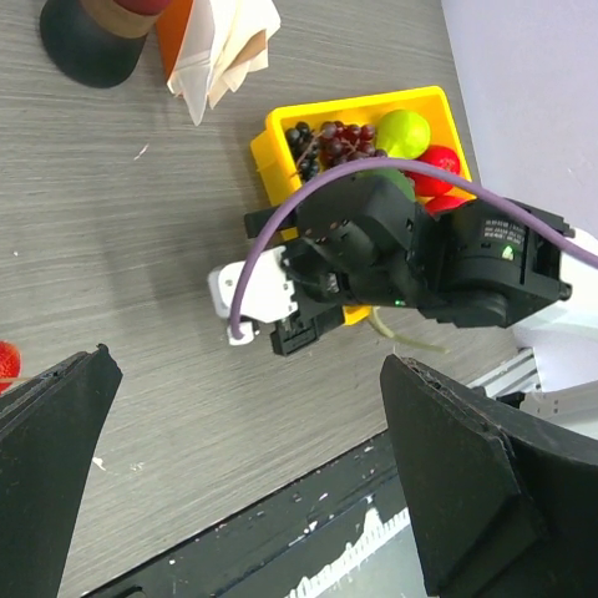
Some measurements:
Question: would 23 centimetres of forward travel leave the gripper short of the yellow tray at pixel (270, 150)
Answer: Yep

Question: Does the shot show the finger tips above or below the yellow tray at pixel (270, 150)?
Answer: Below

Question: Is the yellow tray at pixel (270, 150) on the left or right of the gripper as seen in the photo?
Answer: Right

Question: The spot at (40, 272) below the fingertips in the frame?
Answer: Nope

